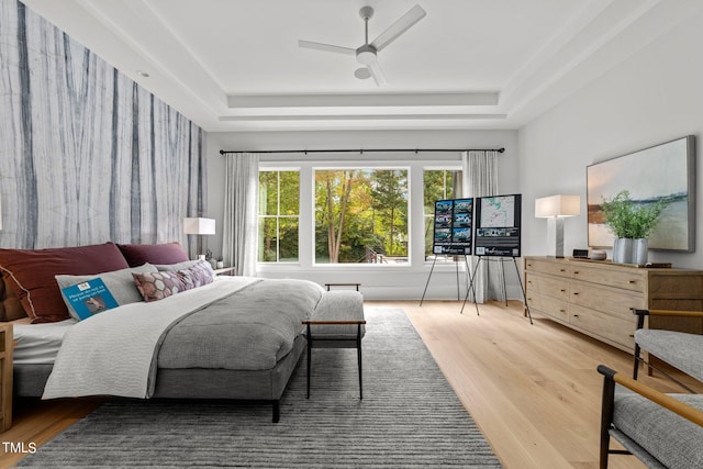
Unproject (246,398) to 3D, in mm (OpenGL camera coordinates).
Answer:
(-591, -922, -1822)

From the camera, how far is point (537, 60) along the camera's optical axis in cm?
357

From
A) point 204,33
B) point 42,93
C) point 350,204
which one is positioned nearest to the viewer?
point 42,93

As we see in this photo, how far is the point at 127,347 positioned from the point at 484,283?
15.2ft

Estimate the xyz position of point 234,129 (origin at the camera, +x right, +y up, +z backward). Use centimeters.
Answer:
(-185, 166, -511)

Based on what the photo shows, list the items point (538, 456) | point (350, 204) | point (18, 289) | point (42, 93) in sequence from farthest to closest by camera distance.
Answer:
point (350, 204) → point (42, 93) → point (18, 289) → point (538, 456)

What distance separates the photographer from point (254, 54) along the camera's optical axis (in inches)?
138

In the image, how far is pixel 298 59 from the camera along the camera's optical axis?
358 centimetres

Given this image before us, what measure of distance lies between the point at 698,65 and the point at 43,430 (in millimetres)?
5071

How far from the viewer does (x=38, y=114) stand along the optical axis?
2.50 metres

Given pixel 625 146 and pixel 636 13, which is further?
pixel 625 146

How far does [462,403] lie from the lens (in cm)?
204

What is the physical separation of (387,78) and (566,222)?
2949mm

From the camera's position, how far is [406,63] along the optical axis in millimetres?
3641

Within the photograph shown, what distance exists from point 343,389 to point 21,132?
2.99 m

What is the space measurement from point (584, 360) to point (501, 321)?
125 cm

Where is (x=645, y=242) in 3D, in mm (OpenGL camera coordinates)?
(2431, -64, -2676)

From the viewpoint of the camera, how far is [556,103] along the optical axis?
4.25 m

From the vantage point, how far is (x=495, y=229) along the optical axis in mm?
4391

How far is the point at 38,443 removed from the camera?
1649 millimetres

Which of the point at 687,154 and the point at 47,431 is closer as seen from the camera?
the point at 47,431

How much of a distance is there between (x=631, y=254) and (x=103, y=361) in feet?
12.9

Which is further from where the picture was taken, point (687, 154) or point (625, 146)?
point (625, 146)
